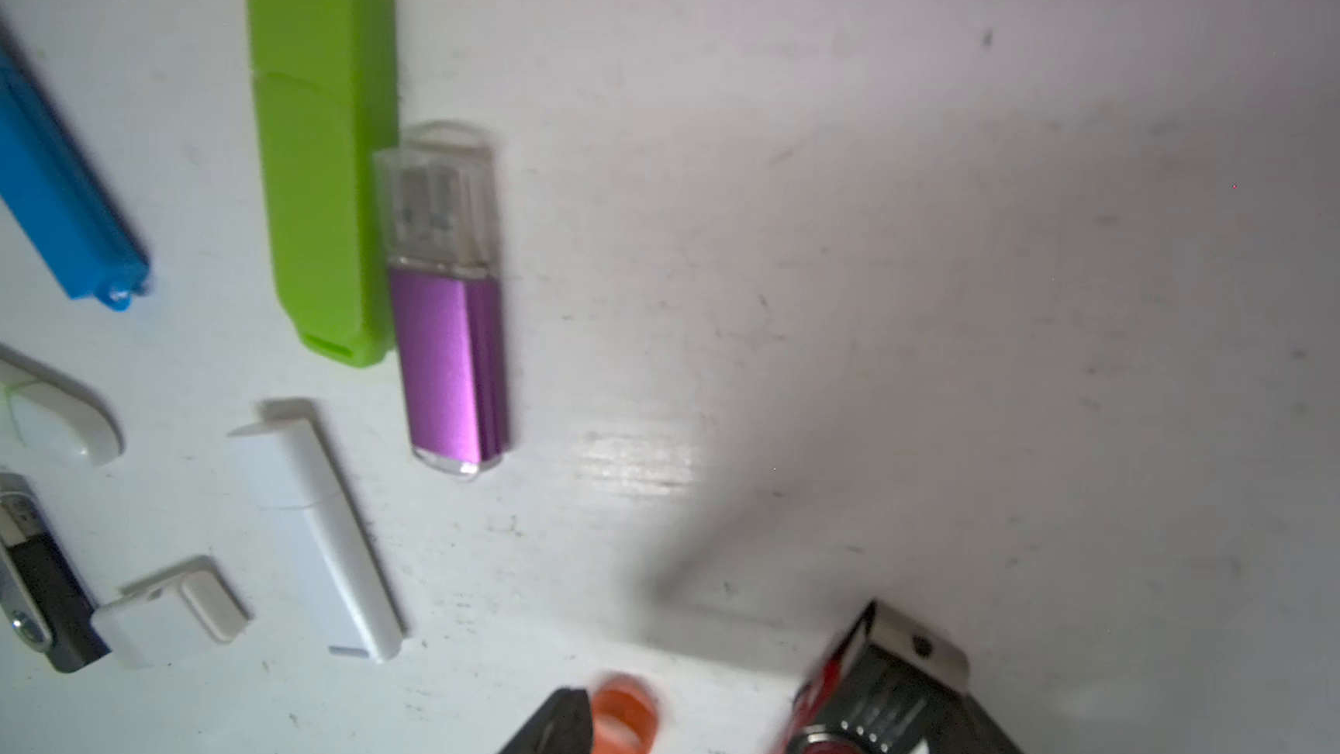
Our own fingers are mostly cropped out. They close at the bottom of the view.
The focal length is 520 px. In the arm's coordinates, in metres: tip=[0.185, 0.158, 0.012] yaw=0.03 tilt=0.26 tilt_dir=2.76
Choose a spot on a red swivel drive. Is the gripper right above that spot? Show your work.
Red swivel drive: pixel (837, 749)
Where the gripper would land: (756, 683)
Gap right in the picture ≈ 0.017 m
Gap up in the picture ≈ 0.002 m
Picture right, in the arm's axes = (cos(yaw), sin(yaw)) = (cos(0.03), sin(0.03)) = (1.000, 0.030)
Picture up, in the arm's axes = (-sin(yaw), cos(yaw)) = (-0.030, 1.000)
Move = gap right × picture right + gap up × picture up = 0.017 × (1.000, 0.030) + 0.002 × (-0.030, 1.000) = (0.017, 0.003) m
Goal = tip + move = (0.185, 0.158) + (0.017, 0.003) = (0.202, 0.161) m
Distance to move = √(0.017² + 0.003²) = 0.017 m
Lined up (within 0.02 m)? 0.017 < 0.02, so yes
